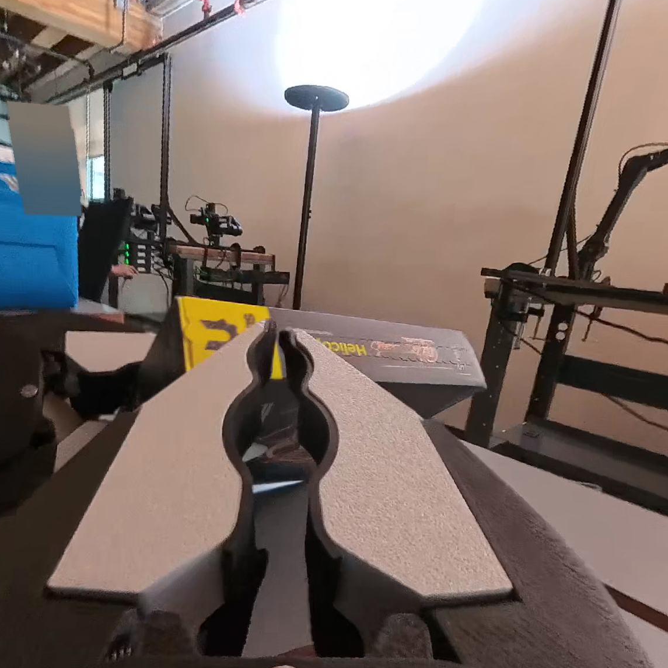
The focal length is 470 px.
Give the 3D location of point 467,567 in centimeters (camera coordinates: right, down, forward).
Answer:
(1.9, 3.4, 6.8)

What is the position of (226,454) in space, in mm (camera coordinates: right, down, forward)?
(-20, 22, 83)

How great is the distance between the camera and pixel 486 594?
0.212ft

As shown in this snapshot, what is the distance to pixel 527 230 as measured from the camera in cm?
254.0

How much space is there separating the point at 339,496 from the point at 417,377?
6.27 inches

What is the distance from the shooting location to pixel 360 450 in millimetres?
88

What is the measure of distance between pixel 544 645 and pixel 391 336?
18.2 centimetres

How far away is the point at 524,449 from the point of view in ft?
5.802

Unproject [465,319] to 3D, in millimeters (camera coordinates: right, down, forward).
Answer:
(727, -65, 2767)

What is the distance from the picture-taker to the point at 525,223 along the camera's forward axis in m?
2.546

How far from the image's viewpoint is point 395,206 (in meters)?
3.028

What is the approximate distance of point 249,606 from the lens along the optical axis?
231mm

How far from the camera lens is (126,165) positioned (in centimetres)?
480.3

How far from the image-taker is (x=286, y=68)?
3.579 metres
